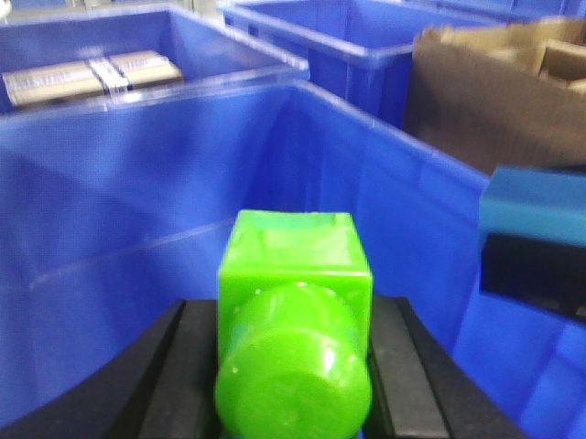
Operator: Depth-wise, the light blue block at pixel <536, 215> or the green block at pixel <295, 275>: which comes first?
Robot: The green block.
Operator: Say the depth of point <267, 305>.
Robot: I'd say 85 millimeters.
Operator: If I'm looking through this camera, how far away is the open blue bin at pixel <138, 183>?
Robot: Around 437 millimeters.
Operator: What's the depth of point <507, 191> in this frame?
Robot: 187 millimeters from the camera.
Operator: What's the depth of point <27, 311> in this frame?
Robot: About 411 millimeters.
Operator: Give me the direct distance from the open blue bin at pixel <138, 183> to the green block at pixel <295, 275>.
Robot: Approximately 377 millimeters.
